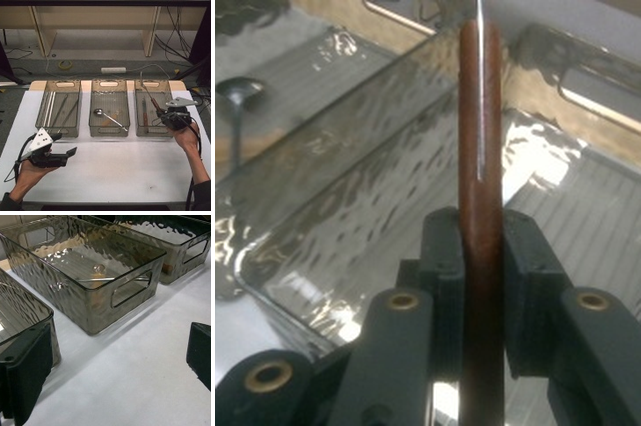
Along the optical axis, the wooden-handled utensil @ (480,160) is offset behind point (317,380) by 1.2 inches.
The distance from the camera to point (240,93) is 11.2 inches.
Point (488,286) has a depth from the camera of 3.4 inches.
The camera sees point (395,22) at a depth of 13.5 inches.
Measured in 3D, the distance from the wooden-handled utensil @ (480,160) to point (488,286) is 1.2 inches.
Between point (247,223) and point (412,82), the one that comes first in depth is point (247,223).
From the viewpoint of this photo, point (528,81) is 11.9 inches away.
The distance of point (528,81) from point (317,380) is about 11.5 inches.
